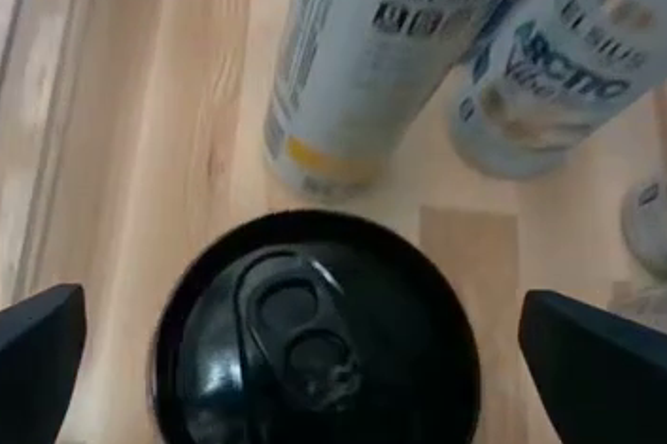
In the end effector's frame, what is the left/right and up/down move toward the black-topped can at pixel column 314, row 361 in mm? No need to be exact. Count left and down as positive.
-3, +13
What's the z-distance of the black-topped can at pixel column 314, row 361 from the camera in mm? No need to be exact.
120
